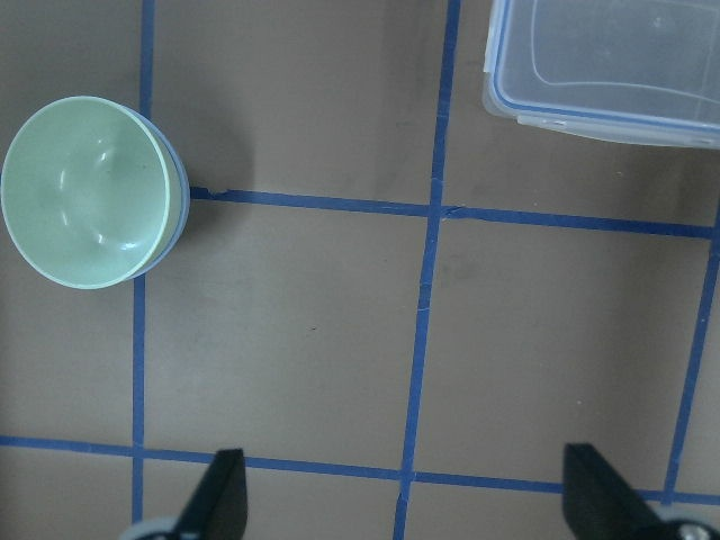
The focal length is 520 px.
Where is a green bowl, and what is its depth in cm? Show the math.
Position in the image: (93, 190)
Opposite edges: (25, 258), (155, 128)
Size in pixels = sqrt((155 - 25)^2 + (258 - 128)^2) = 184 px
Physical size: about 14.0 cm
Depth = focal length * physical size / size in pixels = 520 * 14.0 / 184 = 39.6 cm
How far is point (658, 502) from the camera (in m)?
0.470
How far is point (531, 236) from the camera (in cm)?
43.8
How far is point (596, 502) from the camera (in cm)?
12.3
